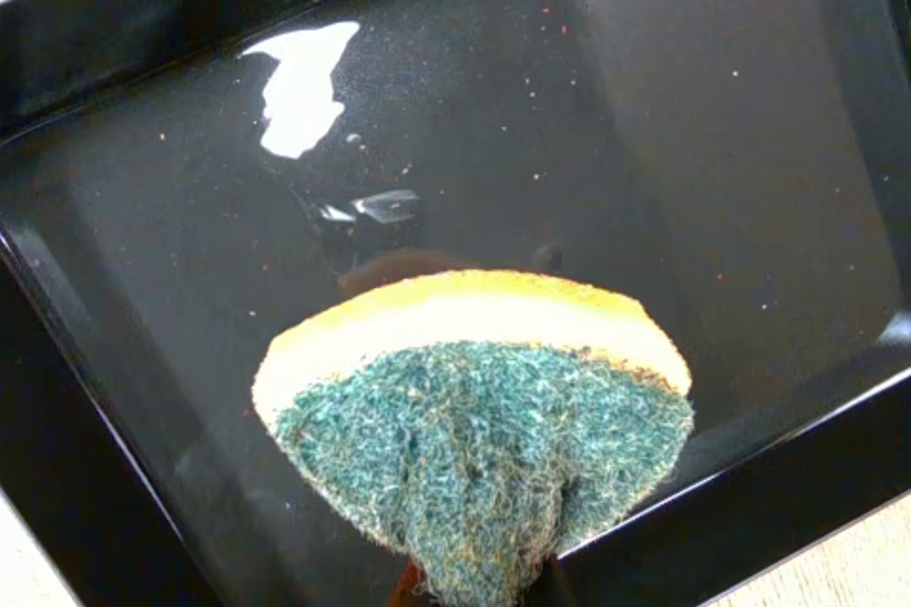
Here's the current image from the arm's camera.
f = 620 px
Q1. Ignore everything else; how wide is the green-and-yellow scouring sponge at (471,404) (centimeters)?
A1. 4.8 centimeters

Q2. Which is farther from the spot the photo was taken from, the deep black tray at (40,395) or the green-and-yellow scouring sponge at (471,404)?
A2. the deep black tray

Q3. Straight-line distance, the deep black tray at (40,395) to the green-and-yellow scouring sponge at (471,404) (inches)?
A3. 5.1 inches

